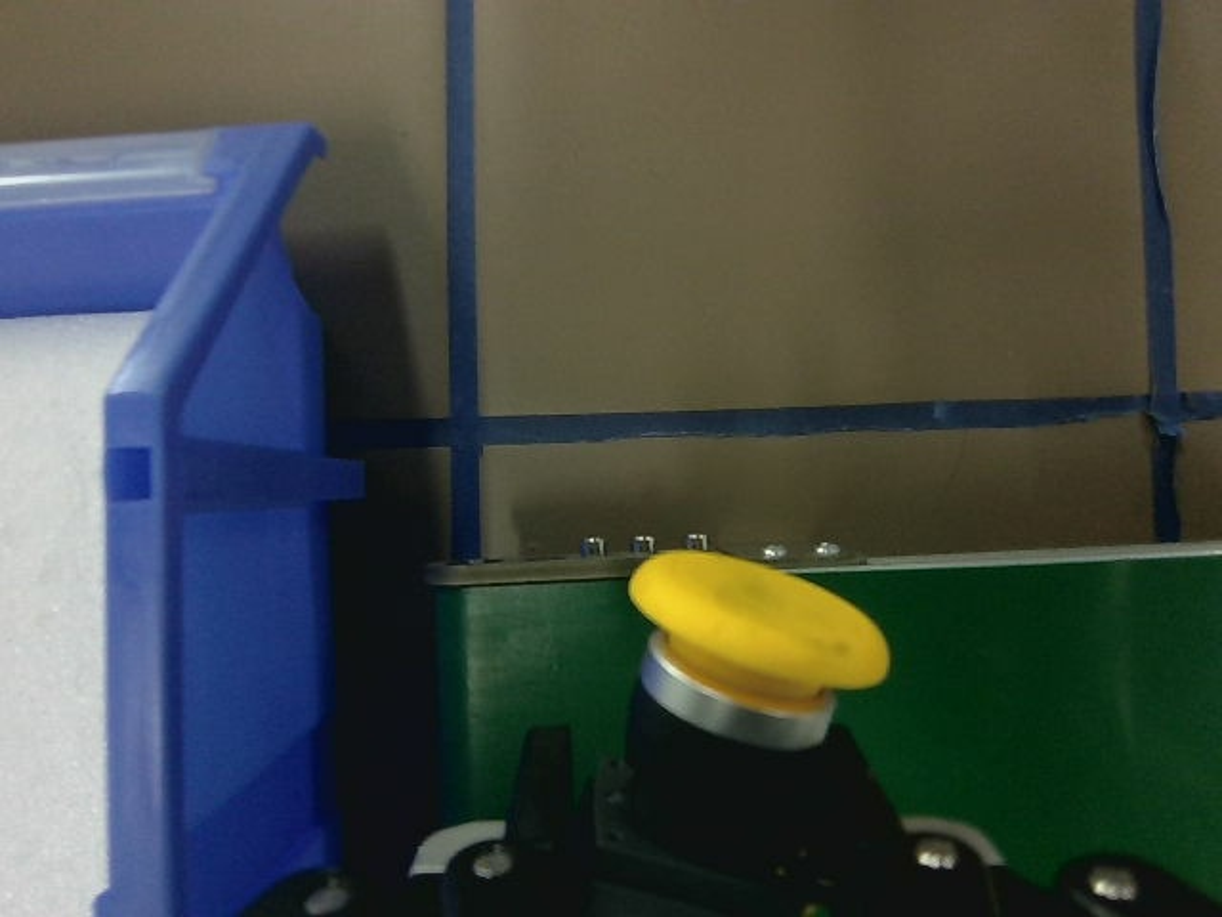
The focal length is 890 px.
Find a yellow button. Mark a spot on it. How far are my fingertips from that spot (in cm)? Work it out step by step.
Where the fingertips would meet: at (684, 779), depth: about 16.0 cm
Yellow button: at (757, 631), depth: about 12.7 cm
Forward = object depth - fingertip depth = 12.7 - 16.0 = -3.3 cm
Right of the fingertips: about 0.8 cm
Down from the fingertips: about -3.3 cm
Total distance = sqrt(forward^2 + right^2 + down^2) = sqrt((-3.3)^2 + 0.8^2 + (-3.3)^2) = 4.7 cm
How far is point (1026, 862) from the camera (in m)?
0.23
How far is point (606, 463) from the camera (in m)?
0.30
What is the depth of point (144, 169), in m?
0.24
